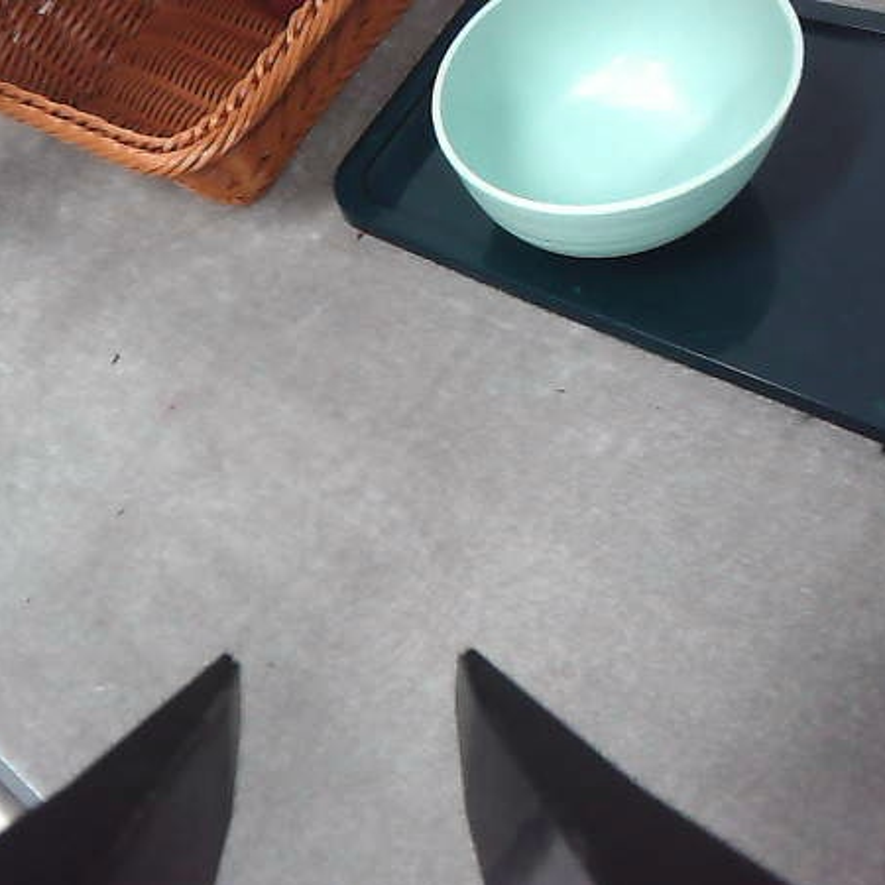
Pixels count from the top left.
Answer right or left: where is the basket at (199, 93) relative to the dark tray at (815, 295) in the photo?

Left.

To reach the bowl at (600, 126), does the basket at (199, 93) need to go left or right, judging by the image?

Right.

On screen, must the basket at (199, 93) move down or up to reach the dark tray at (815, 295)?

Down.

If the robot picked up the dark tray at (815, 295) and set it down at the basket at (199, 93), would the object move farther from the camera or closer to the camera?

Farther.

